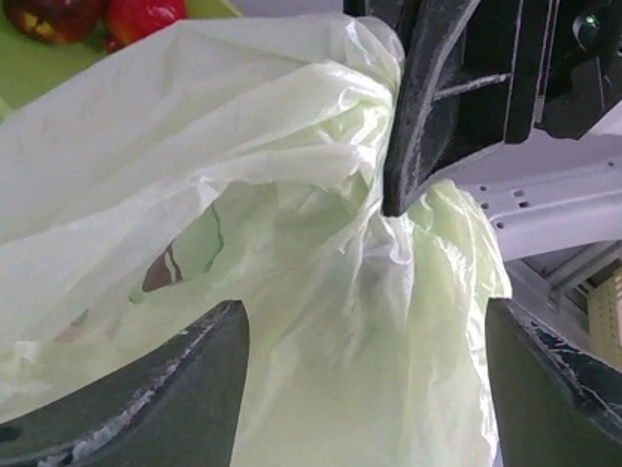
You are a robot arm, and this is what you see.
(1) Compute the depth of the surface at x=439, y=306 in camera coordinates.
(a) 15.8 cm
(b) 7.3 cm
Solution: (a)
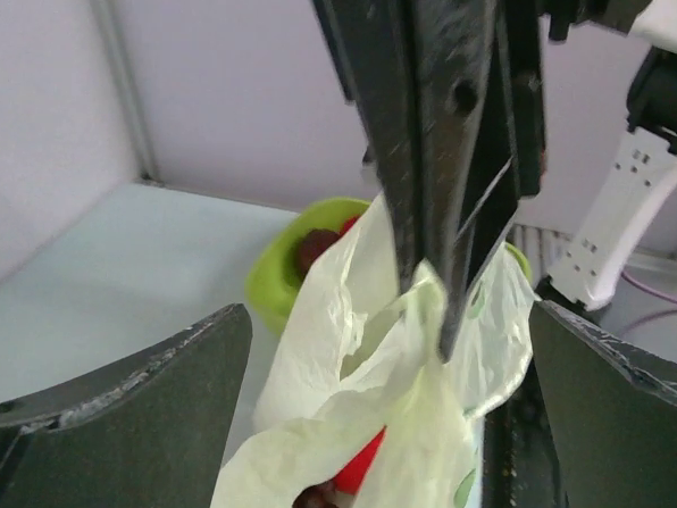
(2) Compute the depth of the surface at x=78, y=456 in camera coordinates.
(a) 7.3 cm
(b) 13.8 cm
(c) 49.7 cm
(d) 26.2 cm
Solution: (a)
